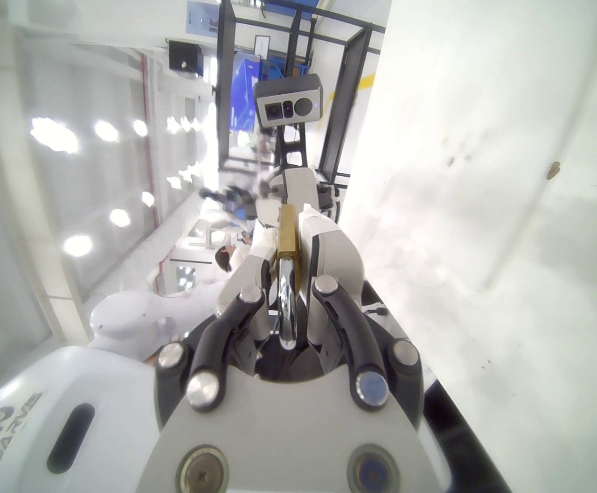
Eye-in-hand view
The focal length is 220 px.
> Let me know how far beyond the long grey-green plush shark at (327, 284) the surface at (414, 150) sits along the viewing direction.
not in this picture
> What depth does the camera see the surface at (156, 40) at?
~3.263 m
